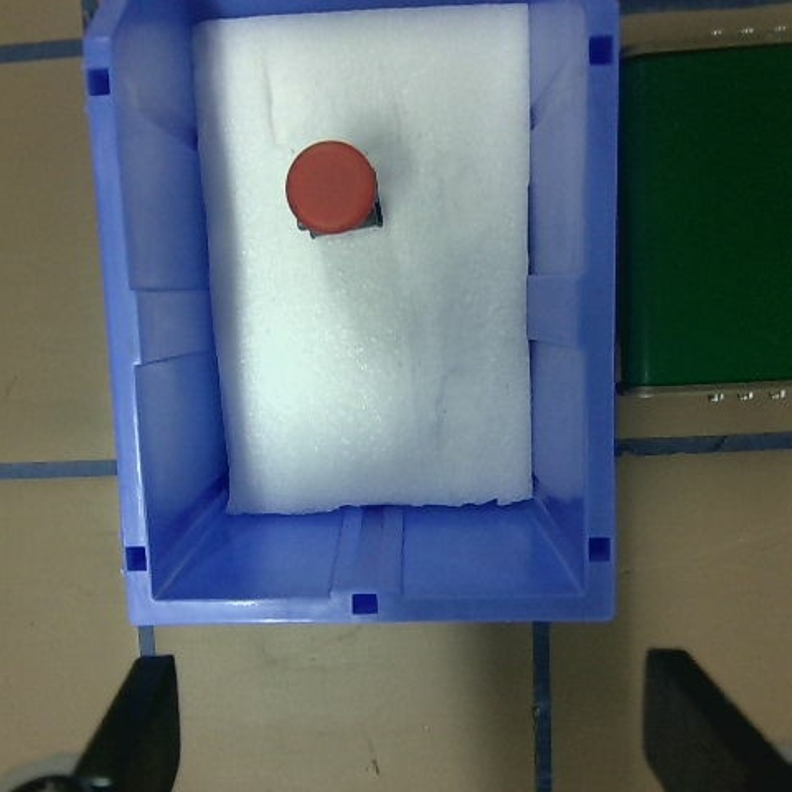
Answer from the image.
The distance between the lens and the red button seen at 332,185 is 32 centimeters.
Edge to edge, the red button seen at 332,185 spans 4 centimeters.
